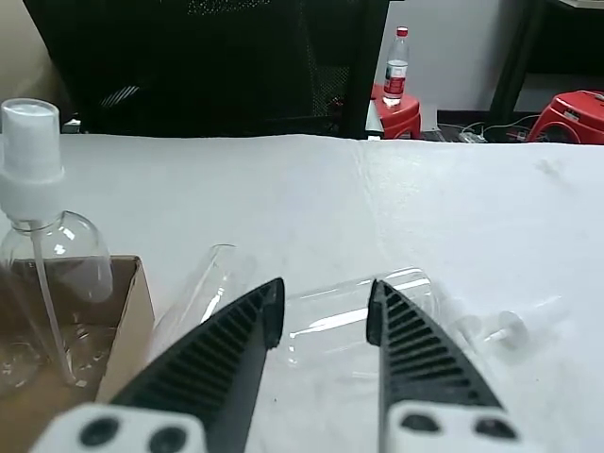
How far from the camera would you say the surface at column 254, row 107 is? Answer in centimetres. Tell me briefly.
56.4 cm, roughly.

distance camera the surface at column 511, row 129
Answer in centimetres. Tell me briefly.
Somewhere near 180.8 cm.

If you measured straight from the surface at column 254, row 107 to the surface at column 33, row 268 with a ruler, what would you get? Answer in centimetres. Tell me briefly.
~42.5 cm

Is the surface at column 53, row 133 set back farther from the camera than the surface at column 492, row 136? (yes/no)
No.

checking depth order, the surface at column 190, row 289 or the surface at column 33, row 268 nearer the camera? Tell me briefly.
That's the surface at column 33, row 268.

Would you say the surface at column 285, row 92 sits under 100 cm away from the camera? (yes/no)
Yes.

